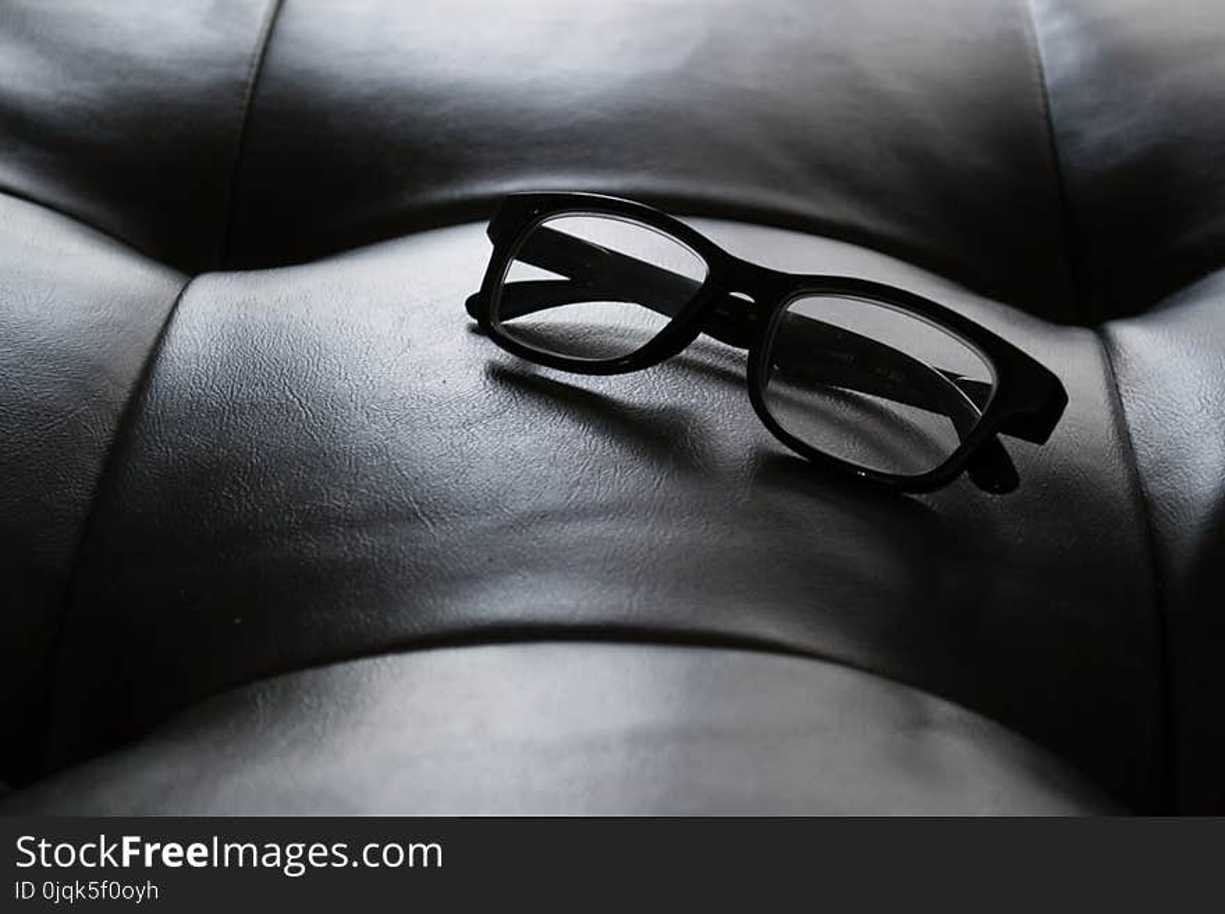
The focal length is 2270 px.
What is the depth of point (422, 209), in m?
0.56
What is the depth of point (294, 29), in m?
0.61
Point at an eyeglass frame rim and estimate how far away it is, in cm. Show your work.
Location: (766, 303)
Edge pixels: (486, 233), (1058, 420)
Apparent span = sqrt((1058 - 486)**2 + (420 - 233)**2) = 602 px
Real span ~ 13.4 cm
Depth = focal length * real span / apparent span = 2270 * 13.4 / 602 = 50.5 cm
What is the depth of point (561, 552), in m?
0.44
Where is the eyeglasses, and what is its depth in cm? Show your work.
Location: (788, 327)
Edge pixels: (492, 239), (1047, 436)
Apparent span = sqrt((1047 - 492)**2 + (436 - 239)**2) = 589 px
Real span ~ 13.2 cm
Depth = focal length * real span / apparent span = 2270 * 13.2 / 589 = 50.9 cm
